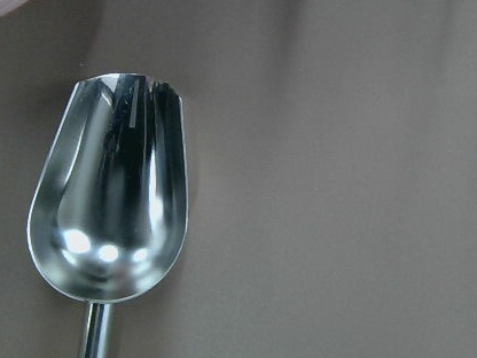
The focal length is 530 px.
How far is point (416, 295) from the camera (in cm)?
38.7
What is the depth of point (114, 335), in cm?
37.2
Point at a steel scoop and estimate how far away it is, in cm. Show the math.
Location: (108, 216)
Edges: (29, 214), (172, 264)
Size in the image = √((172 - 29)² + (264 - 214)²) = 151 px
Real size ≈ 9.4 cm
Depth = focal length · real size / size in the image = 530 · 9.4 / 151 = 33.0 cm
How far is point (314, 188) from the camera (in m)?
0.379
